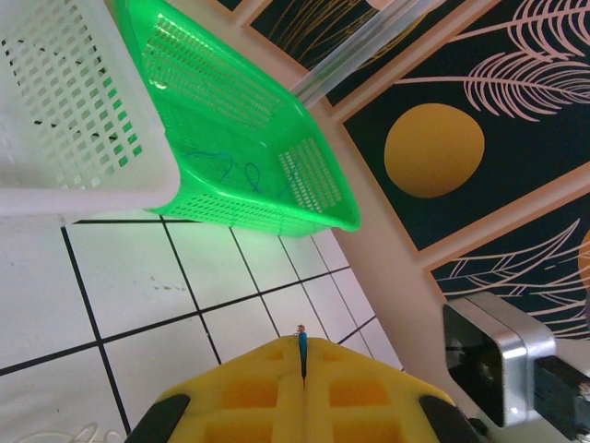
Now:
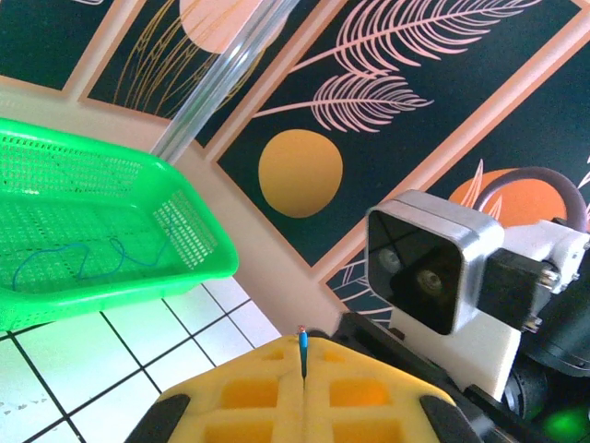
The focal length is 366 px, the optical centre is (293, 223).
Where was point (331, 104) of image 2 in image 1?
[488, 83]
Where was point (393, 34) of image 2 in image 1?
[587, 14]
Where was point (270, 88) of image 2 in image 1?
[422, 55]
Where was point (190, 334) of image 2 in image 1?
[299, 279]
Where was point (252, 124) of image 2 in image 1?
[391, 90]
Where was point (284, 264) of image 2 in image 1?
[389, 241]
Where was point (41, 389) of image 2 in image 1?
[182, 279]
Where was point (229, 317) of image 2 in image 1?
[331, 276]
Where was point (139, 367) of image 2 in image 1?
[257, 292]
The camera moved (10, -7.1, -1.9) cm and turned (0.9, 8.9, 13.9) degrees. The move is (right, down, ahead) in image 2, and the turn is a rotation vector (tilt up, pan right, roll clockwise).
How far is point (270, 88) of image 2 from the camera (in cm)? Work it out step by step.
Same point in image 1: (422, 55)
Lens distortion: small
With the camera's turn undone = (422, 55) rotated by (-0.9, -8.9, -13.9) degrees = (320, 49)
Disparity in x = 320 - 270 = 50 px
Pixels from centre = 320 - 293 = 27 px
Depth = (focal length * move right - pixels from centre * move ahead) / disparity = (366 * 10 - 27 * (-1.9)) / 50 = (3660 - (-51.3)) / 50 = 3711.3 / 50 = 74.2 cm
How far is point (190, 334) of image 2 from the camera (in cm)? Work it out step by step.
Same point in image 1: (299, 279)
Lens distortion: small
With the camera's turn undone = (299, 279) rotated by (-0.9, -8.9, -13.9) degrees = (257, 289)
Disparity in x = 257 - 190 = 67 px
Pixels from centre = 257 - 293 = -36 px
Depth = (focal length * move right - pixels from centre * move ahead) / disparity = (366 * 10 - (-36) * (-1.9)) / 67 = (3660 - 68.4) / 67 = 3591.6 / 67 = 53.6 cm
